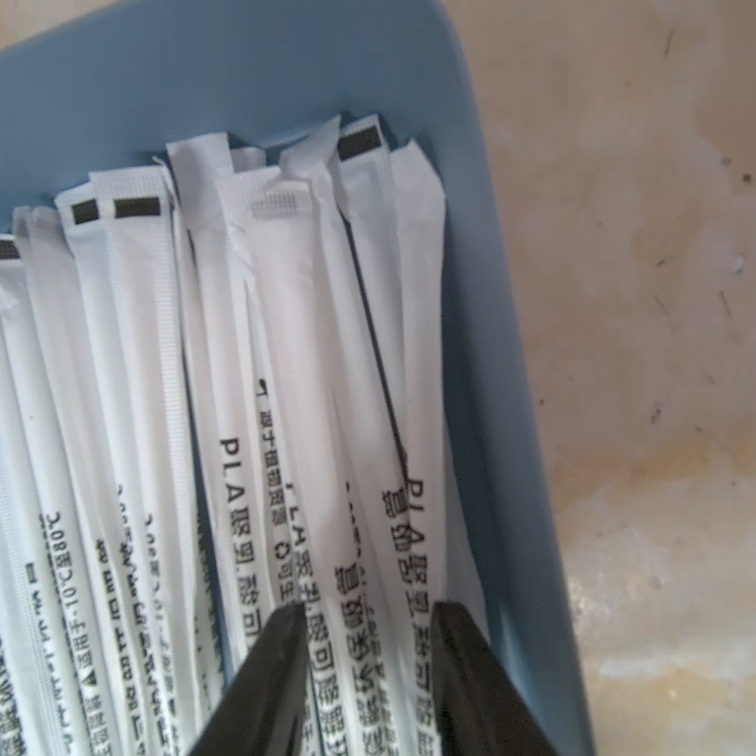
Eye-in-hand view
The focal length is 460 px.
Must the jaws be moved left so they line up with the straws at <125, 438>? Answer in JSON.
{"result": true}

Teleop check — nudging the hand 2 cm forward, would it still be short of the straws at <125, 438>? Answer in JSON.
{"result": true}

